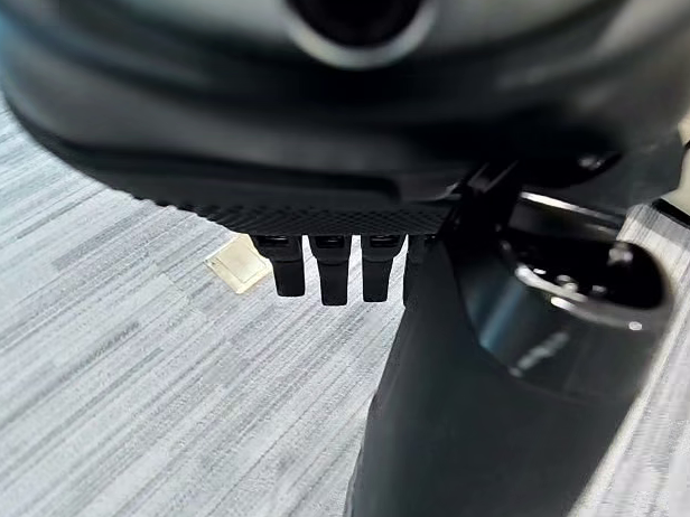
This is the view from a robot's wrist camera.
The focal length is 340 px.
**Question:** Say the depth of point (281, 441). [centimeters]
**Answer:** 60.4

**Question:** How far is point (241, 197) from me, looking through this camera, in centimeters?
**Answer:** 6.8

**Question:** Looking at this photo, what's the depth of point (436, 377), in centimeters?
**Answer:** 6.7

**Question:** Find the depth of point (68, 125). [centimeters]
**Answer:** 5.4

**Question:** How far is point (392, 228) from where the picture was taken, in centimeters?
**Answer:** 8.7

